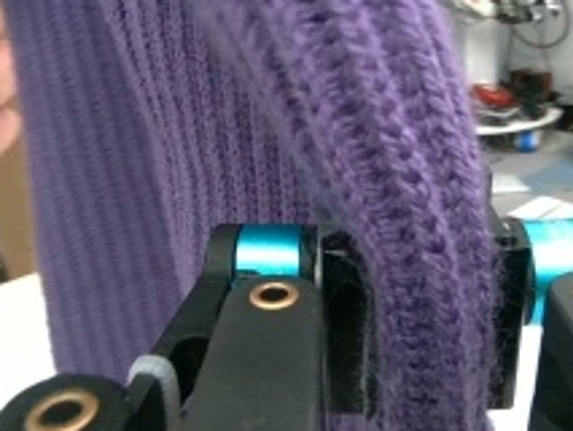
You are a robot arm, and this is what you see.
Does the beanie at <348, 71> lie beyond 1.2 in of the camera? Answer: yes
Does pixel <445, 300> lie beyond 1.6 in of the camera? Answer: yes
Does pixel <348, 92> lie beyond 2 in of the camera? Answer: yes
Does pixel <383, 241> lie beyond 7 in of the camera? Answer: no
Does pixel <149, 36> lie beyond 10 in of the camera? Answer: no
